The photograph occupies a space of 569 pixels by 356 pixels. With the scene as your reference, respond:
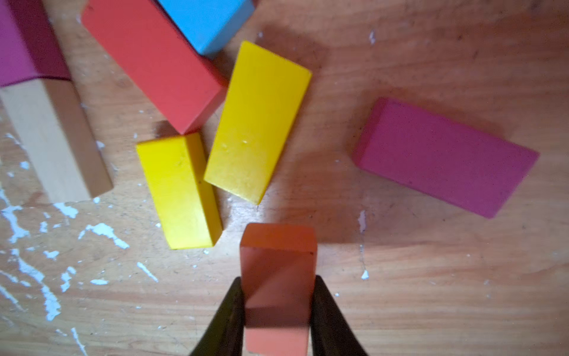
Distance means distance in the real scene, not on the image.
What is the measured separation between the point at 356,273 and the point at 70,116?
0.592 ft

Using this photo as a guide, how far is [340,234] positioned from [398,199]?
0.035 m

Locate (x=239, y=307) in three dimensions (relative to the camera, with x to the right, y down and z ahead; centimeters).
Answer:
(-1.5, 4.9, 7.9)

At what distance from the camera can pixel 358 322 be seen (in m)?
0.130

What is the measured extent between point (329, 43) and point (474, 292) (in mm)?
148

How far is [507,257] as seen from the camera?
104 mm

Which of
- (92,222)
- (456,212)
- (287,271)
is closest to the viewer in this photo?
(287,271)

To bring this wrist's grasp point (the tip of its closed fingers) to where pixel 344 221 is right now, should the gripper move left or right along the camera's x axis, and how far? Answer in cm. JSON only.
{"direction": "right", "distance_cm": 3.6}

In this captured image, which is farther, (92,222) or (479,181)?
(92,222)

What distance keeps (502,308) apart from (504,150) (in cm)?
9.6

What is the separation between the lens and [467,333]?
4.75 inches

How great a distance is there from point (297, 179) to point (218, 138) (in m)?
0.045

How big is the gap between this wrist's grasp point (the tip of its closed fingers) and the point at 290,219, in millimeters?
33

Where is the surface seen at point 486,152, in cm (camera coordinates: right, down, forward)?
(8.1, -0.8, 7.8)

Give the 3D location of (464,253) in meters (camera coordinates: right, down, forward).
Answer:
(0.100, 0.040, 0.106)

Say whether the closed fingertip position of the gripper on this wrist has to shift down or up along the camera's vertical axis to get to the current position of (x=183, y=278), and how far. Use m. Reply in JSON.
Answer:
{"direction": "down", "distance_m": 0.018}

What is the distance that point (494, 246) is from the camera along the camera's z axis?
0.103 metres

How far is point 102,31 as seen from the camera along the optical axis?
0.279 feet

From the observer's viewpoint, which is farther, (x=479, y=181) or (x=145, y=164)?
(x=145, y=164)

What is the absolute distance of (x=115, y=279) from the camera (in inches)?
5.94

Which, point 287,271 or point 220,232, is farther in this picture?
point 220,232

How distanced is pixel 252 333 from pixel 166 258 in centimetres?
8.2

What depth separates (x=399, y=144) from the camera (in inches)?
3.19

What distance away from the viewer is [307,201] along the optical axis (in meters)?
0.110

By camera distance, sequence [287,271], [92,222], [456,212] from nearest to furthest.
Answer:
[287,271] → [456,212] → [92,222]

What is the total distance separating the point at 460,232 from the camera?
0.339ft

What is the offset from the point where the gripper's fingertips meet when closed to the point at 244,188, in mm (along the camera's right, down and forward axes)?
(-17, -44, 1)
